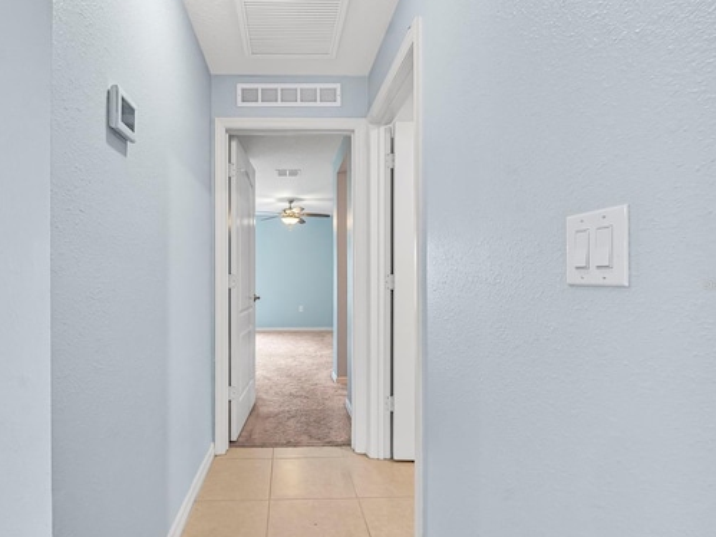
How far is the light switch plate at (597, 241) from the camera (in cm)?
68.6
